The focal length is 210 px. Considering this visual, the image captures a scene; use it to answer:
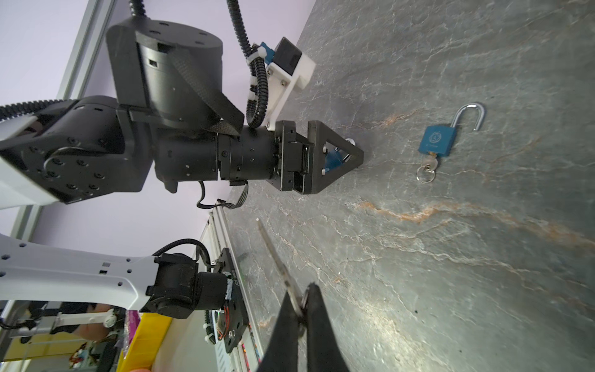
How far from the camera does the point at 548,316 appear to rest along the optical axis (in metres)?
0.123

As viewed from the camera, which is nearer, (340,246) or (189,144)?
(189,144)

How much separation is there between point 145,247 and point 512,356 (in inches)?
31.75

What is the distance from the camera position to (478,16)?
209mm

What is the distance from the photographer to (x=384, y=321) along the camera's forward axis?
0.626ft

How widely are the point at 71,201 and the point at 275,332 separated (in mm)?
215

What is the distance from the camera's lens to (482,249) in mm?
154

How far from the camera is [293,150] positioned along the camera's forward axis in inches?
7.96

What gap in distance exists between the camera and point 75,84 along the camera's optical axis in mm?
438

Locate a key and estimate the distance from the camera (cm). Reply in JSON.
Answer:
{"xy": [276, 254], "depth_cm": 34.8}

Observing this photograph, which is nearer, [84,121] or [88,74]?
[84,121]

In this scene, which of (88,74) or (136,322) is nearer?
(88,74)

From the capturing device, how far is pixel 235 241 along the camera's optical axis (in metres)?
0.488

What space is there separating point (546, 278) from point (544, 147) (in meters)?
0.082

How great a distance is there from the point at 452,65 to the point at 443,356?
0.800ft

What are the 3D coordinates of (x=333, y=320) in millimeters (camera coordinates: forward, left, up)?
(231, -36, -146)

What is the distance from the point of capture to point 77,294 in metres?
0.276

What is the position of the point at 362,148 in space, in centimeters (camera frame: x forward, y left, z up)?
(27.5, -8.0, 3.8)
